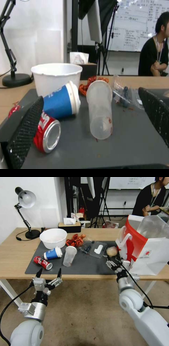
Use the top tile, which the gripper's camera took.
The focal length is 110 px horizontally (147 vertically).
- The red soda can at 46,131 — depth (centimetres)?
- Roughly 23.7 centimetres.
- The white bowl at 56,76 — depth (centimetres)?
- Roughly 41.6 centimetres.
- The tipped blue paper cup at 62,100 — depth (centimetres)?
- Roughly 33.6 centimetres.
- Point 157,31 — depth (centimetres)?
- Roughly 184.8 centimetres.
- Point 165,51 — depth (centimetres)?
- Roughly 191.3 centimetres.
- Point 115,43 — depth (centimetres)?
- Roughly 260.8 centimetres.
